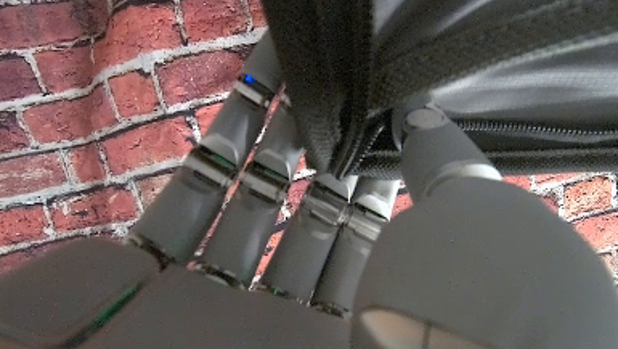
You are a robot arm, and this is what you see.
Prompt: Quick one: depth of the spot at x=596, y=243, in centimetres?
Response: about 63.7cm

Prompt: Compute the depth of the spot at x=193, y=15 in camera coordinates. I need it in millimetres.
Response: about 535mm

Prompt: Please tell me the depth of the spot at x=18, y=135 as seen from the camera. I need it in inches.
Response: about 23.9in

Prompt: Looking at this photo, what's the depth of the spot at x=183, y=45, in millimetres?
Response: about 531mm

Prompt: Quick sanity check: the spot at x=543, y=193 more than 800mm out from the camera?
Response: nope

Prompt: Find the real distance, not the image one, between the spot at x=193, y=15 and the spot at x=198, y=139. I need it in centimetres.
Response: about 16.0cm

